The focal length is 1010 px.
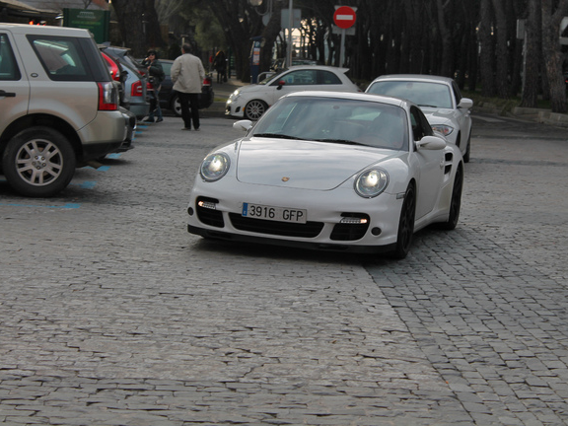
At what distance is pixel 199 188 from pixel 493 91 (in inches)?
1334

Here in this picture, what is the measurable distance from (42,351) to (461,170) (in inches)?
246

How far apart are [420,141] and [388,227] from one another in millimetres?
1277

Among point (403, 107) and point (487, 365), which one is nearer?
point (487, 365)

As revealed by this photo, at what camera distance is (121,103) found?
15.8 metres

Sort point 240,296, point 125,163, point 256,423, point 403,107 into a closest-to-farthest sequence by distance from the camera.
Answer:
1. point 256,423
2. point 240,296
3. point 403,107
4. point 125,163

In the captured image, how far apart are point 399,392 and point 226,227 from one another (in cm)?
343

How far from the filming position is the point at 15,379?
454 centimetres

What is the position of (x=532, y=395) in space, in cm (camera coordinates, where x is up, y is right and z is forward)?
(-85, 116, 471)

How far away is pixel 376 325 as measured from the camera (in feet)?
19.2

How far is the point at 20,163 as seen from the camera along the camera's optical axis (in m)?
10.5

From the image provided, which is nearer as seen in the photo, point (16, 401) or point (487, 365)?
point (16, 401)

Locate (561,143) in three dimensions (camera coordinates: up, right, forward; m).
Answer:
(1.62, 6.47, 23.57)

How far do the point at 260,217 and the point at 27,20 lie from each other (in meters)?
47.6

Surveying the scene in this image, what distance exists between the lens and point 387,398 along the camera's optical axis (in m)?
4.52

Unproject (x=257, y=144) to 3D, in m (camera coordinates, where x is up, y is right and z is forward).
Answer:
(0.58, -0.22, 8.51)

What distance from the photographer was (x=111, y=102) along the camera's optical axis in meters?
10.9

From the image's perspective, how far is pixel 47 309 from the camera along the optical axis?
5.84 metres

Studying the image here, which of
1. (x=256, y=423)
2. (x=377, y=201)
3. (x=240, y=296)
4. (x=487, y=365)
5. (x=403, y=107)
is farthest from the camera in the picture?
(x=403, y=107)

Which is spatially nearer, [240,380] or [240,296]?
[240,380]

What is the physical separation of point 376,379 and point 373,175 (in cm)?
322

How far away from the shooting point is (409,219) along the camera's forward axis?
27.1 ft

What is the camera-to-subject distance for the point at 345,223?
25.0ft
